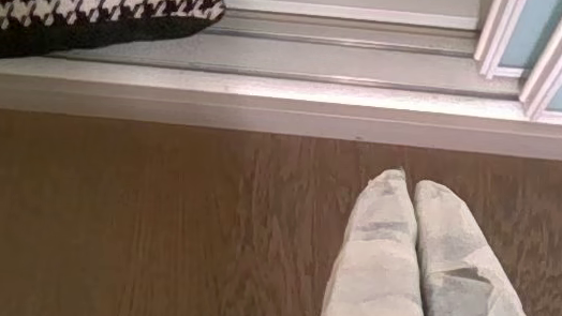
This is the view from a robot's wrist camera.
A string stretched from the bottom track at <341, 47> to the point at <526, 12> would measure 0.189 m.
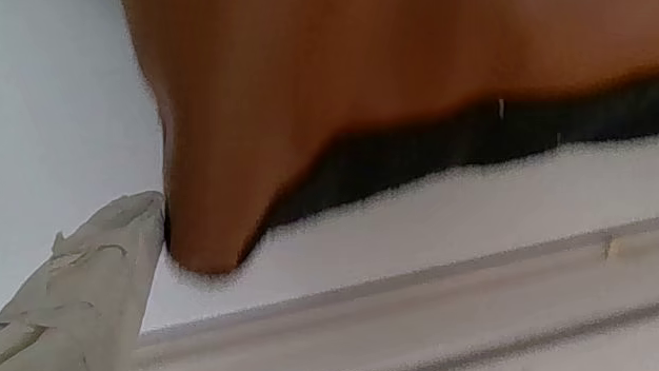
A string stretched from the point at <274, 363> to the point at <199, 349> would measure 0.024 m.
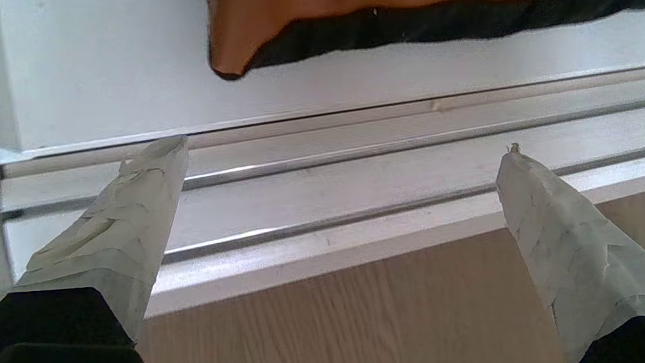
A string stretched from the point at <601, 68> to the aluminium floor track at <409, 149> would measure 0.182 m.
